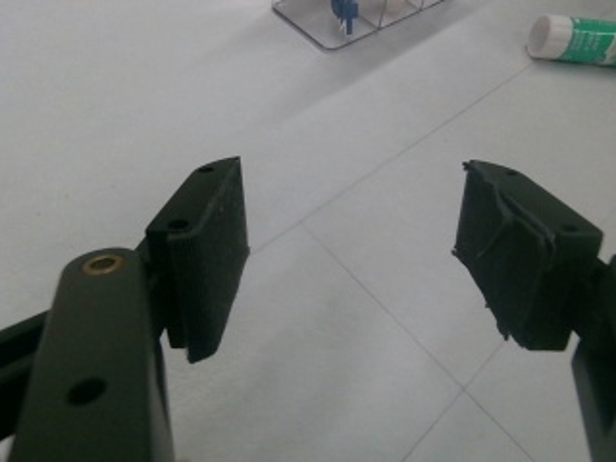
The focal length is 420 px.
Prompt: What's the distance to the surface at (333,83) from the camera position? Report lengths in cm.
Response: Approximately 23.3cm.

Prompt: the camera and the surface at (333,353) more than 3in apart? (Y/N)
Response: Y.

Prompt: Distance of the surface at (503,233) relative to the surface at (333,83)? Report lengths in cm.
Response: About 16.7cm apart.

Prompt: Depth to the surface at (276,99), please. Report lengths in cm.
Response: 22.2cm from the camera.

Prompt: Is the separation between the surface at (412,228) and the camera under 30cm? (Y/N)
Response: Y.

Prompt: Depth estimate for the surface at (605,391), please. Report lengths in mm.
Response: The camera is 68mm from the surface at (605,391).

